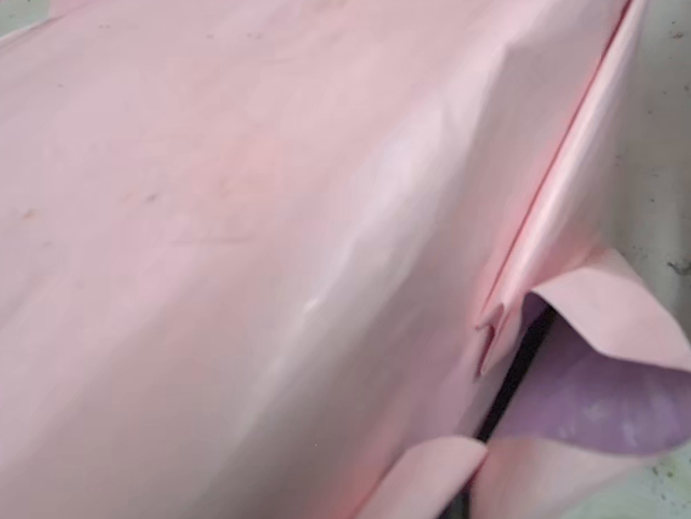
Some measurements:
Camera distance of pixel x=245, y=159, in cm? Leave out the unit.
9.0

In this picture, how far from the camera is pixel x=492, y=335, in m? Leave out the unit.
0.093

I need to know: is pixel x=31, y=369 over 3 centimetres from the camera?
yes

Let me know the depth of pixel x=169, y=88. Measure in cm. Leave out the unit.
11.6

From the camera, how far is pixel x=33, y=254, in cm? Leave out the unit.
9.8

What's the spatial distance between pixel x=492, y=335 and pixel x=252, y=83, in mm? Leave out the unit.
60

